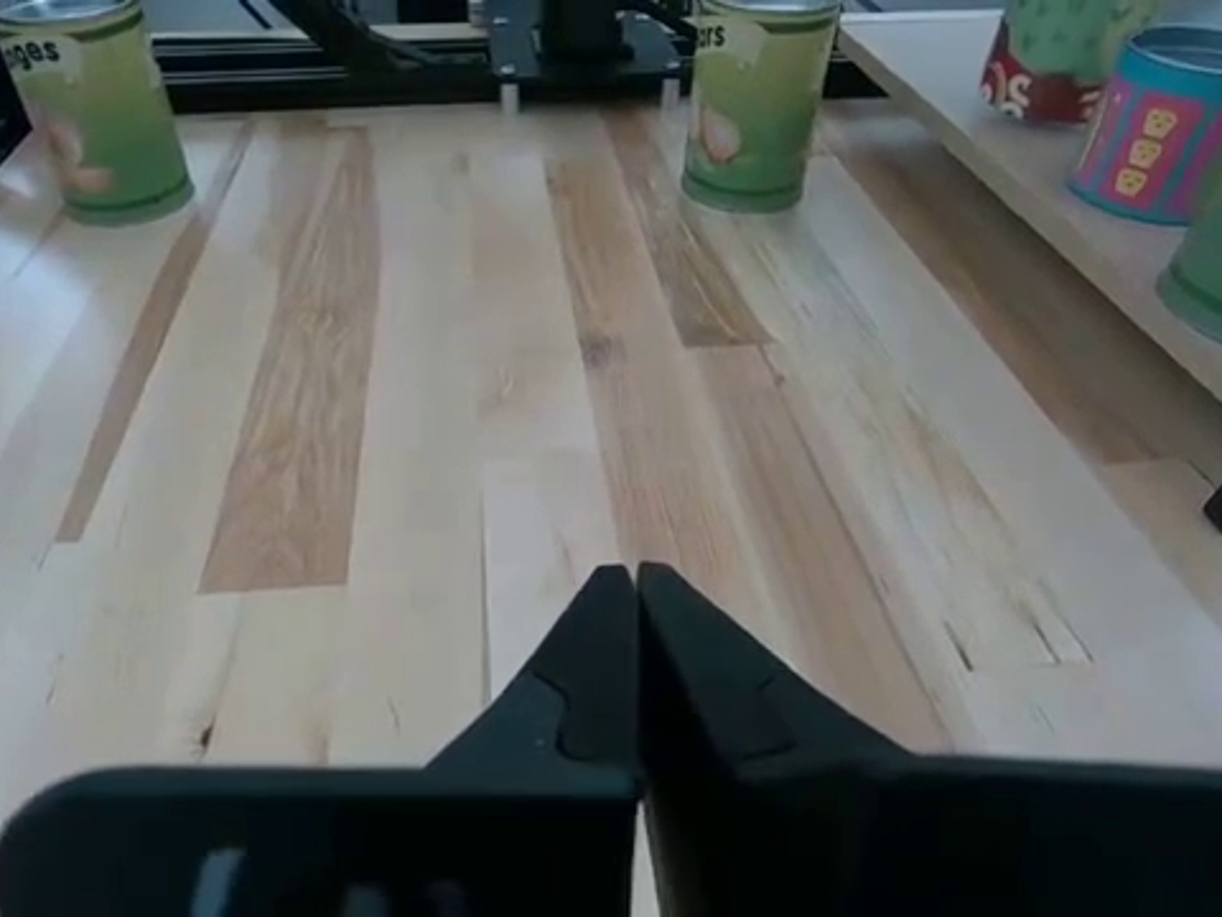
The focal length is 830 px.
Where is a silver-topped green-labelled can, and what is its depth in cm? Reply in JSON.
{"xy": [77, 49], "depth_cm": 37.6}
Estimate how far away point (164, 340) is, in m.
0.362
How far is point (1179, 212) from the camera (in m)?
0.331
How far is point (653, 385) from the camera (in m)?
0.336
